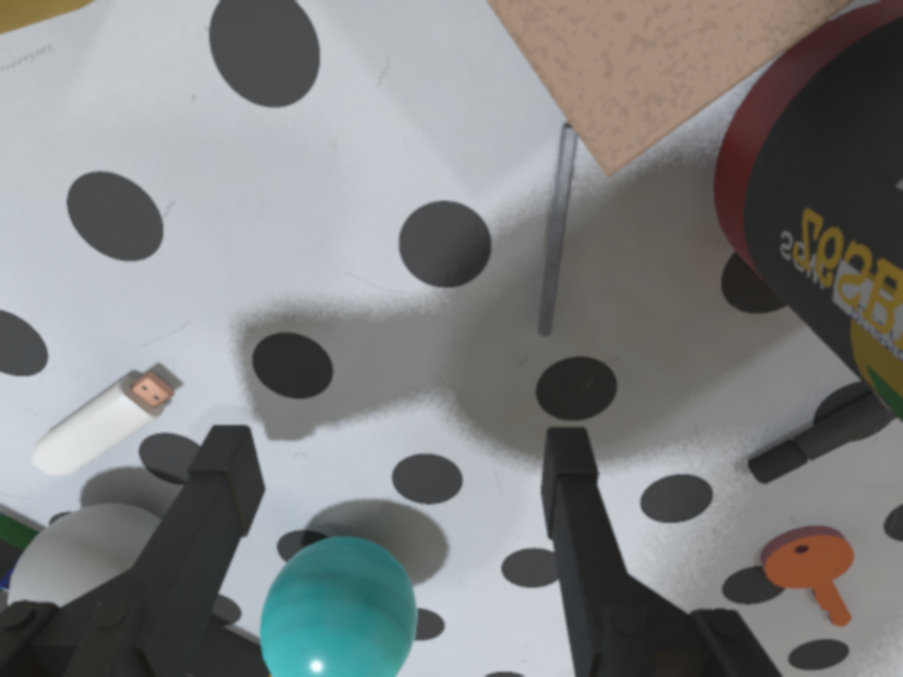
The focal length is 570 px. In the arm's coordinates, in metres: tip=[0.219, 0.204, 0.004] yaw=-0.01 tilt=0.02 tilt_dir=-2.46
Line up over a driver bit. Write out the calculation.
Driver bit: pixel (558, 227)
Going straight down, the gripper lands at: (406, 418)
Error right in the image ≈ 0.033 m
Error up in the image ≈ 0.053 m
Image right, in the arm's axes = (cos(yaw), sin(yaw)) = (cos(-0.01), sin(-0.01)) = (1.000, -0.010)
Image up, in the arm's axes = (-sin(yaw), cos(yaw)) = (0.010, 1.000)
Move = error right * image right + error up * image up = 0.033 * (1.000, -0.010) + 0.053 * (0.010, 1.000) = (0.034, 0.053) m
Target = tip + move = (0.219, 0.204) + (0.034, 0.053) = (0.253, 0.257) m
Length of the move = sqrt(0.034^2 + 0.053^2) = 0.063 m
Lined up already (within 0.02 m)? 0.063 >= 0.02, so no
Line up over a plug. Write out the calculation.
Plug: pixel (102, 425)
Going straight down, the gripper lands at: (406, 418)
Error right in the image ≈ -0.076 m
Error up in the image ≈ 0.002 m
Image right, in the arm's axes = (cos(yaw), sin(yaw)) = (cos(-0.01), sin(-0.01)) = (1.000, -0.010)
Image up, in the arm's axes = (-sin(yaw), cos(yaw)) = (0.010, 1.000)
Move = error right * image right + error up * image up = -0.076 * (1.000, -0.010) + 0.002 * (0.010, 1.000) = (-0.076, 0.003) m
Target = tip + move = (0.219, 0.204) + (-0.076, 0.003) = (0.143, 0.207) m
Length of the move = sqrt((-0.076)^2 + 0.003^2) = 0.076 m
Lined up already (within 0.02 m)? 0.076 >= 0.02, so no
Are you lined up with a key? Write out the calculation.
Key: pixel (811, 566)
Going straight down, the gripper lands at: (406, 418)
Error right in the image ≈ 0.118 m
Error up in the image ≈ -0.052 m
Image right, in the arm's axes = (cos(yaw), sin(yaw)) = (cos(-0.01), sin(-0.01)) = (1.000, -0.010)
Image up, in the arm's axes = (-sin(yaw), cos(yaw)) = (0.010, 1.000)
Move = error right * image right + error up * image up = 0.118 * (1.000, -0.010) + (-0.052) * (0.010, 1.000) = (0.117, -0.053) m
Target = tip + move = (0.219, 0.204) + (0.117, -0.053) = (0.336, 0.151) m
Length of the move = sqrt(0.117^2 + (-0.053)^2) = 0.128 m
Lined up (within 0.02 m)? 0.128 >= 0.02, so no
